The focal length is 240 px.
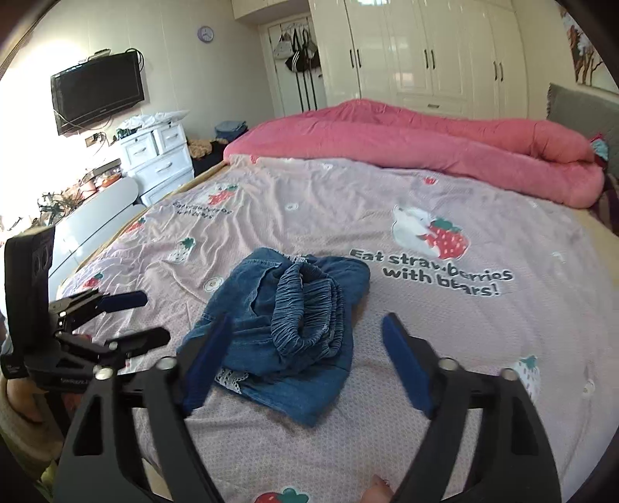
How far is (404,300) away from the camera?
280 mm

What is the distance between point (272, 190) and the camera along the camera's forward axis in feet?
1.942

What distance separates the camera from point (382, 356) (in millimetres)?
227

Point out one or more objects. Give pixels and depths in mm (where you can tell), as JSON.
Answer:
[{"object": "pink strawberry-print sheet", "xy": [426, 310], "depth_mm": 260}, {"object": "rolled pink quilt", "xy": [426, 134], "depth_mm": 566}, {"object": "wall TV", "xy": [96, 92]}]

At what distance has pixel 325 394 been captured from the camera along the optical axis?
187 mm

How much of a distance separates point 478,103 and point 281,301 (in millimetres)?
2808

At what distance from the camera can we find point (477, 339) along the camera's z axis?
208 mm

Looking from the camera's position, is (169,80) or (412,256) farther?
(169,80)

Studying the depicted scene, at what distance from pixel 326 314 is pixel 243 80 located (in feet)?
10.388

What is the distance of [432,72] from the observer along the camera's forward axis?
1.641m

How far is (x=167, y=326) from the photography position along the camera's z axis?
29.3cm

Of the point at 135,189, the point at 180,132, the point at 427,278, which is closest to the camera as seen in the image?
the point at 427,278

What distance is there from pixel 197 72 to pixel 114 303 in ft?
8.407

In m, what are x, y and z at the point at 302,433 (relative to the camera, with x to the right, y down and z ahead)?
(-0.004, 0.163, 0.173)

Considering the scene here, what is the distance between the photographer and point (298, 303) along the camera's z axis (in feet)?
0.756

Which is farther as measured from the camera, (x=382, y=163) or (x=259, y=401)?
(x=382, y=163)

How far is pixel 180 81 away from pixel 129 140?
3.288 feet

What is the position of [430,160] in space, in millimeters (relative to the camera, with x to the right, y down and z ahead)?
(340, -262, 558)
